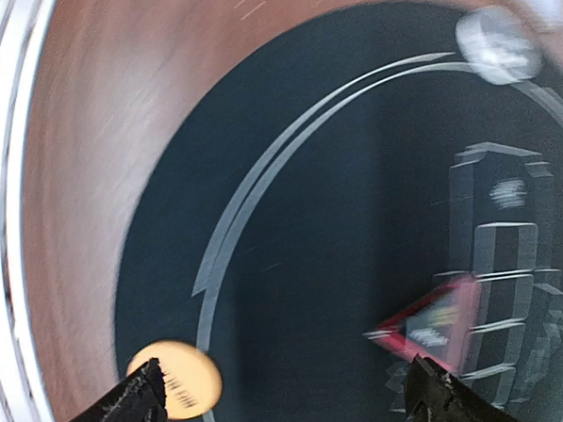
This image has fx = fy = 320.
Which would the camera see as farther away: the spot at column 138, row 69 or the spot at column 530, row 315?

spot at column 530, row 315

what is distance of the spot at column 395, row 57 to the camera
Report lengths in inches. A rough figure will do. Digits only.

7

How far is the spot at column 138, row 69 away from the spot at column 395, row 57 in inches? A rough figure will do. Digits only.

6

Depth of the spot at column 154, row 105 from the viewer in inches? A rough figure will do. Digits only.

6

Taking depth into account, what's the distance between the spot at column 154, row 105 and the spot at column 139, row 155 in inches? A rough figure will do. Digits only.

1

What's the depth of the spot at column 139, row 155 in this frame in inches? A rough figure will do. Digits only.

6

